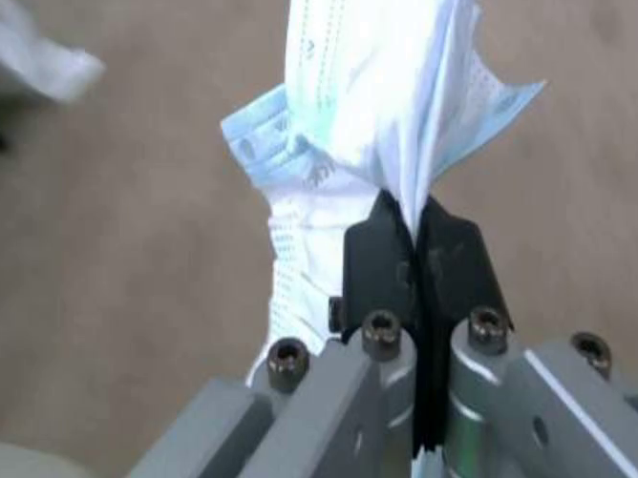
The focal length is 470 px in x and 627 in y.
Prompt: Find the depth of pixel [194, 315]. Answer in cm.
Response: Around 65.5cm

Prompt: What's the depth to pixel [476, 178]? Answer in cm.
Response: Around 63.2cm

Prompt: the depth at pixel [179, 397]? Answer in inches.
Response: Around 24.2in

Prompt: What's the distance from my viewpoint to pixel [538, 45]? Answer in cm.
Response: Around 71.1cm

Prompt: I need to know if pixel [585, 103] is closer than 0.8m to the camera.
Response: Yes

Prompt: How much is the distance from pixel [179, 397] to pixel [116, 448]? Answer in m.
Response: Around 0.089m

